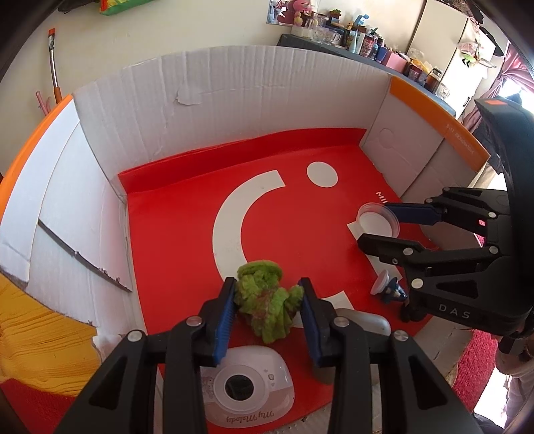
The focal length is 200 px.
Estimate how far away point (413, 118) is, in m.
0.141
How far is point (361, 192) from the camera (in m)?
0.185
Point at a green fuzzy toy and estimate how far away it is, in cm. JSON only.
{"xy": [271, 308], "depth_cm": 9.5}
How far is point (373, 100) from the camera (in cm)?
16.3
